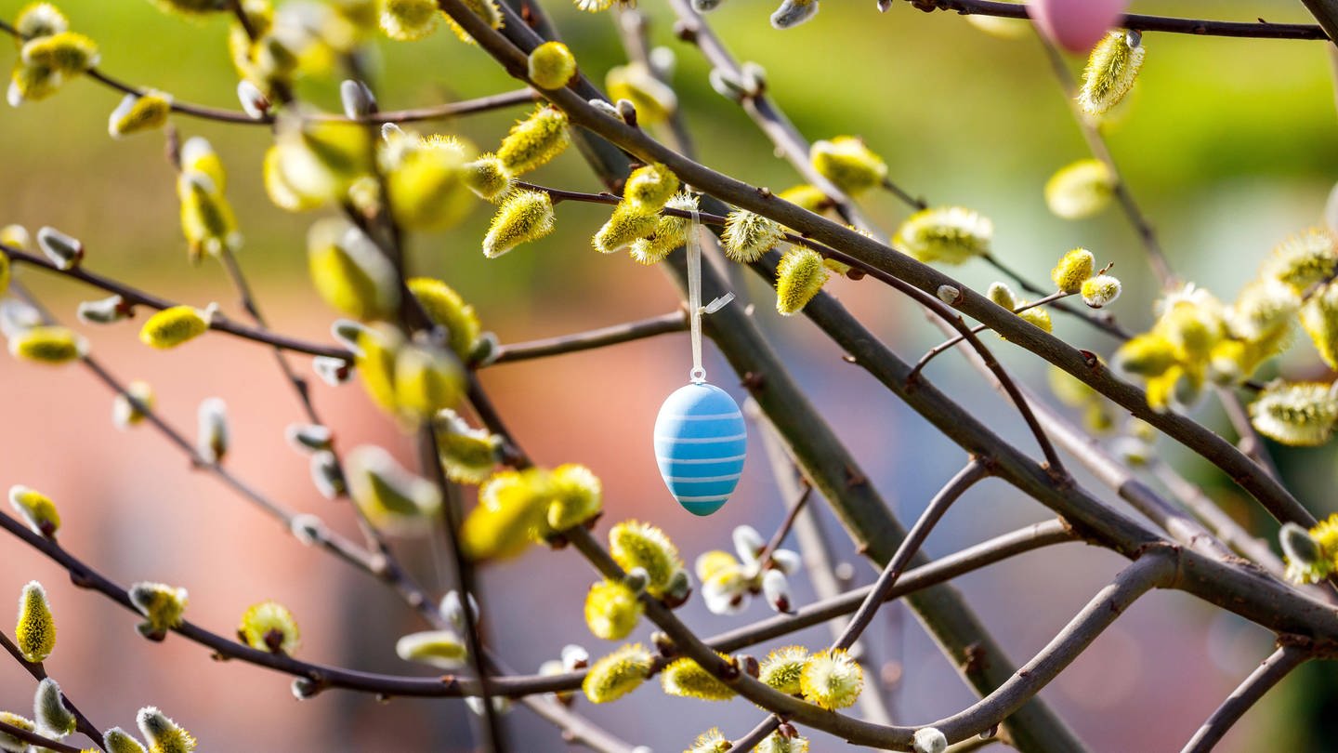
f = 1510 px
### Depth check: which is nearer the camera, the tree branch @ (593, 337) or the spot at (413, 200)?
the spot at (413, 200)

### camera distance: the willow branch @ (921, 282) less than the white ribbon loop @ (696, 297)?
yes

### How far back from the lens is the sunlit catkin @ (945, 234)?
60.9 cm

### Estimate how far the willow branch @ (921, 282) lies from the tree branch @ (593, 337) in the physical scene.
18.8 cm

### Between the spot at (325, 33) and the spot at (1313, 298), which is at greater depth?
the spot at (1313, 298)

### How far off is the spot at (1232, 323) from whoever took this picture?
46.4 cm

